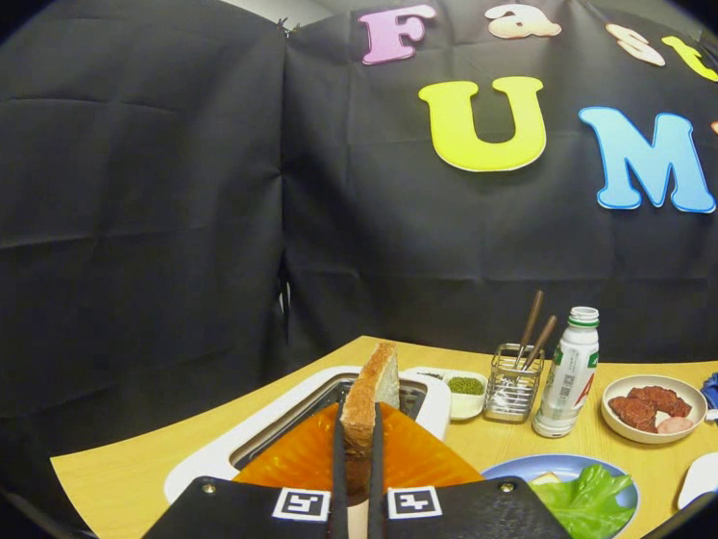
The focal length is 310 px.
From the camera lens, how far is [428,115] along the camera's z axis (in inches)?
27.78

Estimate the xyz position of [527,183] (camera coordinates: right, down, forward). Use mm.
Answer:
(376, -226, 613)

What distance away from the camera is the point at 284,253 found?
0.965 metres

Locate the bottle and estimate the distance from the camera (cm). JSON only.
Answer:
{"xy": [568, 372], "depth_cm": 30.1}

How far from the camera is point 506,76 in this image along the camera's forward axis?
1.954 feet

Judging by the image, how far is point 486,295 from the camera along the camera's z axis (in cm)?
67.8

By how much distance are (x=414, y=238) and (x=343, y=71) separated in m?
0.657

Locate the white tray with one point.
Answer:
[708,474]

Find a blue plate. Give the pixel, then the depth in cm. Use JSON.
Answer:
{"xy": [523, 470], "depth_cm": 25.2}

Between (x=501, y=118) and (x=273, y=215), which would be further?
(x=273, y=215)

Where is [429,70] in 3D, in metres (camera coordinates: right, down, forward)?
(0.189, -0.632, 0.688)

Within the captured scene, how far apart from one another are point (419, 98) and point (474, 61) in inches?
8.45

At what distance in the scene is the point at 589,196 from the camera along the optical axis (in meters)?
0.545

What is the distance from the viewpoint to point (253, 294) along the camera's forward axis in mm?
889

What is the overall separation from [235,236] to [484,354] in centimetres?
74.1

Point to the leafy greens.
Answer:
(585, 500)

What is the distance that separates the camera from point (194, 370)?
72.9 centimetres

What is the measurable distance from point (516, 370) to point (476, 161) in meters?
0.536

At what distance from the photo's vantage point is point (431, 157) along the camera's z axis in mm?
713

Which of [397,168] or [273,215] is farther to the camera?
[273,215]

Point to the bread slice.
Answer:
(371,397)

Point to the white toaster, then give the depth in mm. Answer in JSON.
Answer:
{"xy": [259, 428], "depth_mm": 170}

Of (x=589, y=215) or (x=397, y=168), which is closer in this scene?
(x=589, y=215)
